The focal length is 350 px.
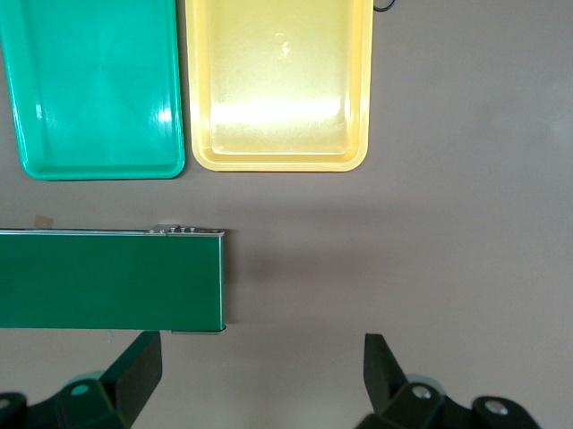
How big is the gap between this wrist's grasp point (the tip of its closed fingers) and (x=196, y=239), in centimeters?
36.4

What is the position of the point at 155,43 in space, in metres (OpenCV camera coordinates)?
(-0.201, -0.261, 0.519)

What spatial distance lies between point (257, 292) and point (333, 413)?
273mm

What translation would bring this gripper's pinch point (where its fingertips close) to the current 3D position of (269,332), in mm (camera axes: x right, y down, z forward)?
(-22, 145, 440)

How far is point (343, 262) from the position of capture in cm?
58.1

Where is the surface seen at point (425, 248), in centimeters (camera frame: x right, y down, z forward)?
(22.9, 5.5, 57.8)

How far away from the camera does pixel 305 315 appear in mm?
598

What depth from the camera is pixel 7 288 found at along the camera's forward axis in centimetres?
51.4

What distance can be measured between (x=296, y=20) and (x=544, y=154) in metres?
0.45

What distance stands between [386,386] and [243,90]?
1.631ft

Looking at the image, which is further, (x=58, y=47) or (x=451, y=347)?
(x=451, y=347)

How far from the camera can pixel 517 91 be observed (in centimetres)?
53.3

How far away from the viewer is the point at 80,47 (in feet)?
1.71

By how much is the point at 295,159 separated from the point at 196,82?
184 millimetres

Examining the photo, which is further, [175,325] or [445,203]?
[445,203]

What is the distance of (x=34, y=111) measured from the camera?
532mm

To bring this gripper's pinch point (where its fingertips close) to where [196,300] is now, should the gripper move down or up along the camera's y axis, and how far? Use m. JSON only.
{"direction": "down", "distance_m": 0.069}

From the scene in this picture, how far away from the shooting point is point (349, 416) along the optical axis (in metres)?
0.63

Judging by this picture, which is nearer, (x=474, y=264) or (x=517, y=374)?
(x=474, y=264)

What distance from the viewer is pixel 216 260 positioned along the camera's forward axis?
514mm

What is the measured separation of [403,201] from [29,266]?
58.1 cm

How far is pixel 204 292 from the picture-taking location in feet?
1.71

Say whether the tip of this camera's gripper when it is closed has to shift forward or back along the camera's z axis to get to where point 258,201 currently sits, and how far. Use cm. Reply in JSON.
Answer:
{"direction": "forward", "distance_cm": 39.9}

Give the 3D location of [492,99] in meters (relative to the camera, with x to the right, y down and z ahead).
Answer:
(0.318, -0.182, 0.535)

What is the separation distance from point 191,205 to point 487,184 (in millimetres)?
483
